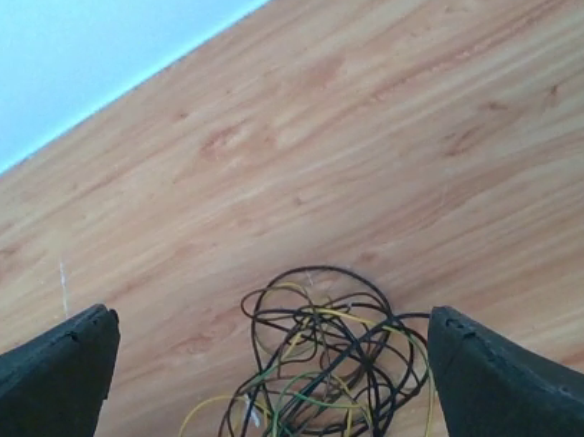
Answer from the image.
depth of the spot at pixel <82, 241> 0.564 m
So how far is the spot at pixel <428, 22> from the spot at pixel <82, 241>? 0.388 m
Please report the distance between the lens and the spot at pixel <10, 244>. 0.623 m
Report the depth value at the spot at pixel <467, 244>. 0.370 m
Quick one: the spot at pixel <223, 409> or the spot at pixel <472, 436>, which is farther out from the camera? the spot at pixel <223, 409>
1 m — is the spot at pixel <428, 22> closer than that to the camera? yes
